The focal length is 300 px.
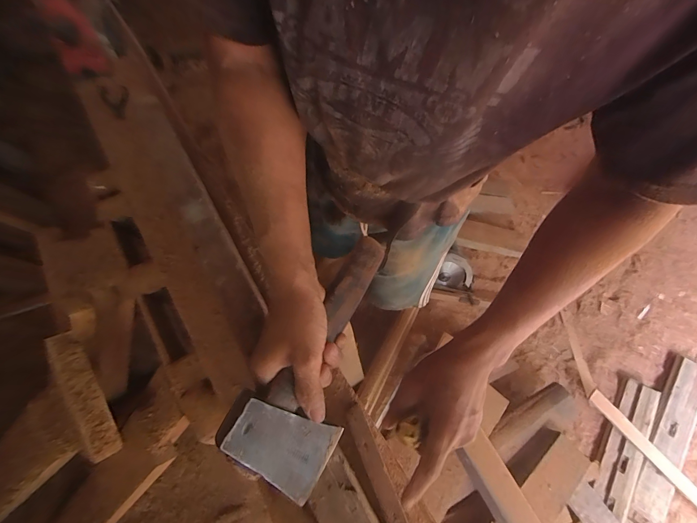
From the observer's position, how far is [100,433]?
1.442 ft

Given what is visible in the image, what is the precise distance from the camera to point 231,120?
286mm

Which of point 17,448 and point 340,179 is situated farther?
point 17,448

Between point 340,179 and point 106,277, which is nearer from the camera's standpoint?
point 340,179

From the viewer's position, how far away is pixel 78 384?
1.452ft

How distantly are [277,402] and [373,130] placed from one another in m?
0.27

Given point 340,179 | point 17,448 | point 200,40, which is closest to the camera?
point 340,179

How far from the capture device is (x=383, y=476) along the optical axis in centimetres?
37.0

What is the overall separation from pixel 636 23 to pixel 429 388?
319 millimetres

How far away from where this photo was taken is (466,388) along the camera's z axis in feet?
1.02

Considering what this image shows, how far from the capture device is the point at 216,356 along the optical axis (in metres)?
0.43

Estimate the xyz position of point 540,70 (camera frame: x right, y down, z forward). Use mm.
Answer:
(120, -120, 190)

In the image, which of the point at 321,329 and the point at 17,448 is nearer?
the point at 321,329

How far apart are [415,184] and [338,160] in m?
0.14

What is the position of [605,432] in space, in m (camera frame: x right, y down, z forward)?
(0.885, 0.589, 1.047)

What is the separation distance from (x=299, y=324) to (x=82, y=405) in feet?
1.31

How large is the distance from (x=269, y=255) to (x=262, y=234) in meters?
0.02

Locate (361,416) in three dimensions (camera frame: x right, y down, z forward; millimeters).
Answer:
(17, 204, 400)

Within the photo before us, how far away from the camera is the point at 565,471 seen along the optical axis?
85.1 cm

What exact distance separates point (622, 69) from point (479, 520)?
3.343 ft

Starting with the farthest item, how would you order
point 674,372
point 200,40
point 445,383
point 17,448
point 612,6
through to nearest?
point 200,40
point 674,372
point 17,448
point 445,383
point 612,6

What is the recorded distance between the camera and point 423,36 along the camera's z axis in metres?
0.19

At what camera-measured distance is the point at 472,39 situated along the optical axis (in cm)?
18.1
